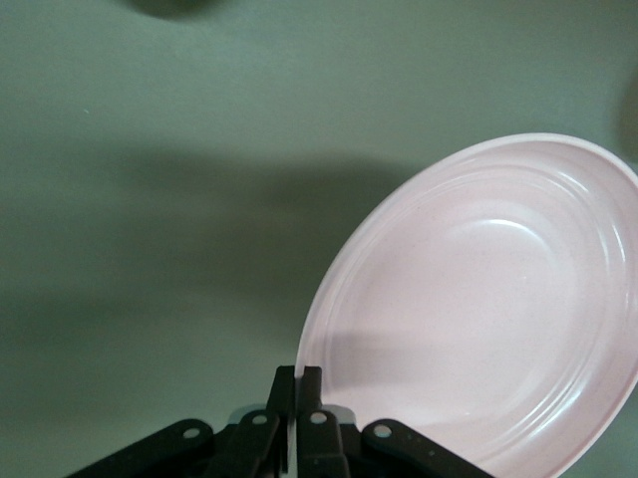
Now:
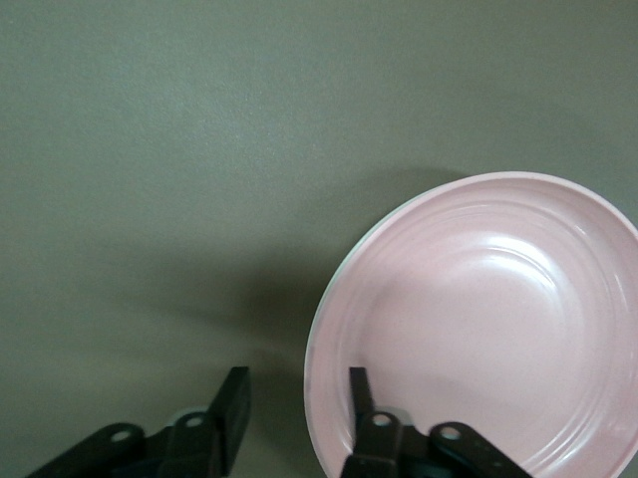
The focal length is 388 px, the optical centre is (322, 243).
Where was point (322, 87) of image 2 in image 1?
[449, 123]
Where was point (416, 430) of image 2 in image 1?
on the gripper
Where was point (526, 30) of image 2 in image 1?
[547, 72]
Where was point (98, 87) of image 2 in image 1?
[346, 145]
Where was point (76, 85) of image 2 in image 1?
[336, 146]
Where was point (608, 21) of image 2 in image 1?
[587, 58]
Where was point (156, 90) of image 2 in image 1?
[373, 141]
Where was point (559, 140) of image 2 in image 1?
[561, 127]
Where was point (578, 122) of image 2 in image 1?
[570, 115]
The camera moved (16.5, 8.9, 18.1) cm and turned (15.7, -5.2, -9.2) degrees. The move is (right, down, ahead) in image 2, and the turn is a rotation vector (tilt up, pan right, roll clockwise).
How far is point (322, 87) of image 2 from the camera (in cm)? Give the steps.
In image 1: (449, 123)
Lens distortion: small
Without the rotation = (449, 123) rotated by (-15.7, 5.2, 9.2) degrees = (493, 255)
Shift in x = 493 - 322 = 171 px
Pixels from centre = 493 - 322 = 171 px
Depth = (focal length · move right - pixels from centre · move ahead) / shift = (388 · 16.5 - 171 · 18.1) / 171 = (6402 - 3095.1) / 171 = 3306.9 / 171 = 19.3 cm
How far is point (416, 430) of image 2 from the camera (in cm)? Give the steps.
In image 1: it moves with the camera, so can't triangulate
Estimated depth ≈ 11.8 cm
